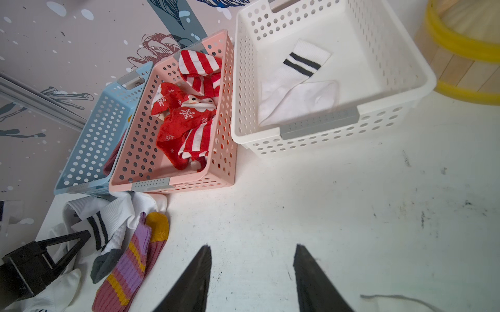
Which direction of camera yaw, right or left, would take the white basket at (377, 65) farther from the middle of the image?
left
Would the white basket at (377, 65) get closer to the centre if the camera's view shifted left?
no
